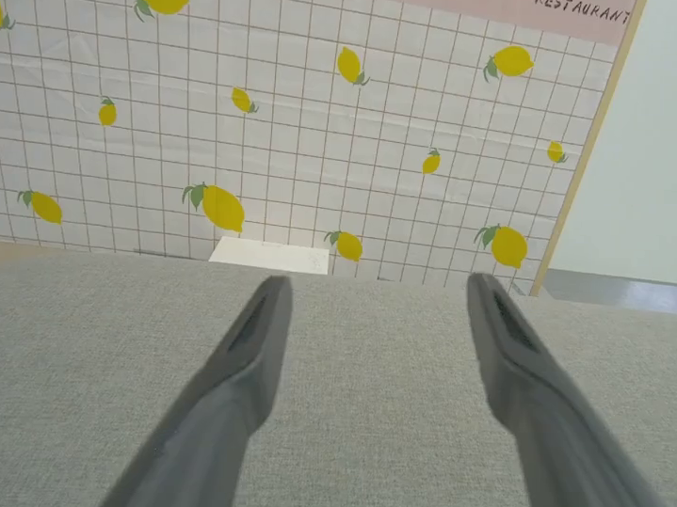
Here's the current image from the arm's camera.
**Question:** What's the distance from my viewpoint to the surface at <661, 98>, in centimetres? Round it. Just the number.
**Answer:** 99

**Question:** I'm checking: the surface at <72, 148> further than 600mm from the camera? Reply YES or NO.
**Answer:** YES

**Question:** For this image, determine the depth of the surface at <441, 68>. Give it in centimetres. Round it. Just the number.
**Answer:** 79

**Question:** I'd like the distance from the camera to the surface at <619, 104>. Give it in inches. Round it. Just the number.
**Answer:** 39

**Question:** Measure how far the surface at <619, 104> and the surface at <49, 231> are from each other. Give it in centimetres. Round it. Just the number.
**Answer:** 123

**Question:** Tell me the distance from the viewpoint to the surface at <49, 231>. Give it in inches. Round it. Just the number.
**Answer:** 37

